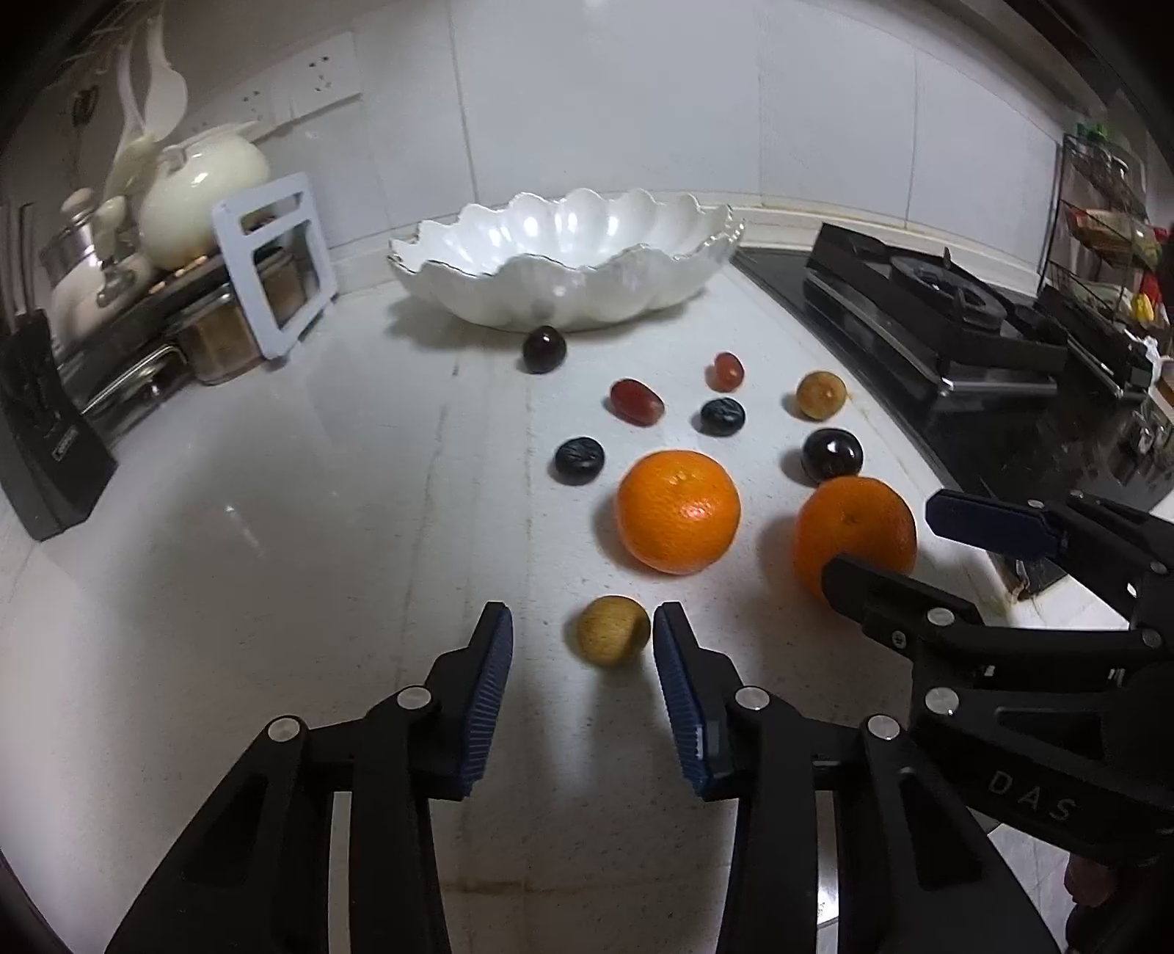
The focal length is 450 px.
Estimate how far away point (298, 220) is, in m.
0.33
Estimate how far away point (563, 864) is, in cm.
9.7
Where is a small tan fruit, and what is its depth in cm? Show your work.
Position in the image: (613, 632)
Endpoints: (585, 606), (634, 655)
Span in the image = sqrt((634 - 585)**2 + (655 - 606)**2) = 69 px
True span ~ 2.2 cm
Distance from the camera = focal length * true span / span in the image = 450 * 2.2 / 69 = 14.3 cm
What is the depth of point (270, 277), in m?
0.32
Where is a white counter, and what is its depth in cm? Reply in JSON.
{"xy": [294, 551], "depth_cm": 18.4}
